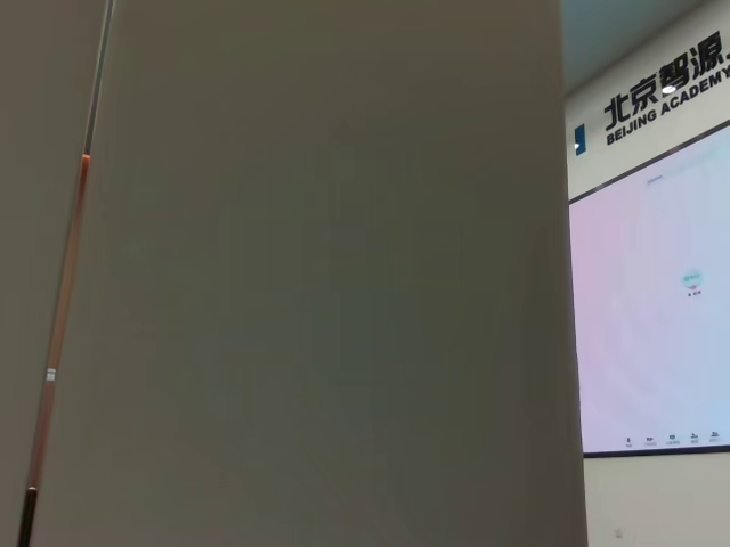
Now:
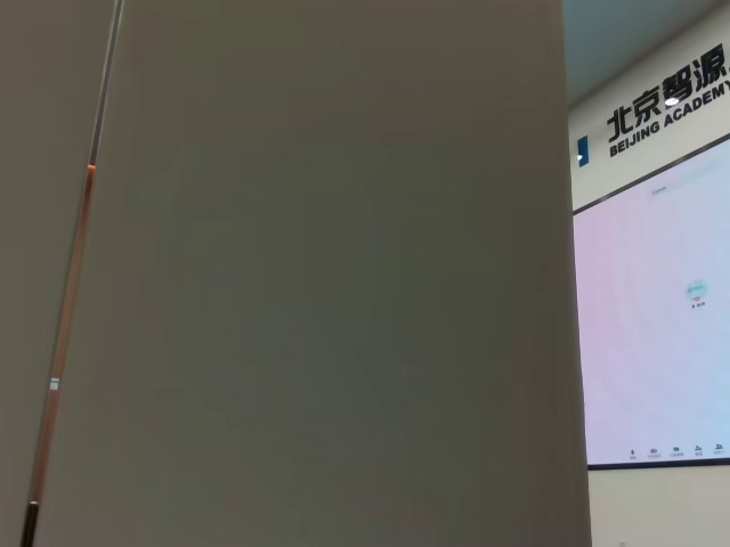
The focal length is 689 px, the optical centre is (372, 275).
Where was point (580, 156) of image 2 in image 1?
[576, 145]
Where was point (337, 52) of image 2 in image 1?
[331, 41]
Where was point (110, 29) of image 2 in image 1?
[103, 18]
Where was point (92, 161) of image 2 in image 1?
[87, 151]
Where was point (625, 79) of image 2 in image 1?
[622, 67]
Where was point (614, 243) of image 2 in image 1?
[610, 232]
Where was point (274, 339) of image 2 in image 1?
[270, 327]
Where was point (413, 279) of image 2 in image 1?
[408, 268]
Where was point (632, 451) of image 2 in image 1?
[628, 439]
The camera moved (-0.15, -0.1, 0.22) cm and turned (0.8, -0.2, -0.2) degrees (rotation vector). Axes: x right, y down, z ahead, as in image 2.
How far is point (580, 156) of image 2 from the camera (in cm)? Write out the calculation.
Match in image 1: (576, 145)
Lens distortion: small
With the camera's turn undone = (576, 145) rotated by (-0.8, 0.2, 0.2) degrees = (579, 156)
Parallax in x = 579 - 580 = -1 px, too small to triangulate
Depth by eye ≈ 645.1 cm
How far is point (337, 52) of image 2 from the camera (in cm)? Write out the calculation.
Match in image 1: (331, 41)
Lens distortion: small
With the camera's turn undone = (331, 41) rotated by (-0.8, 0.2, 0.2) degrees = (334, 52)
Parallax in x = 334 - 337 = -3 px, too small to triangulate
Depth by eye ≈ 54.4 cm
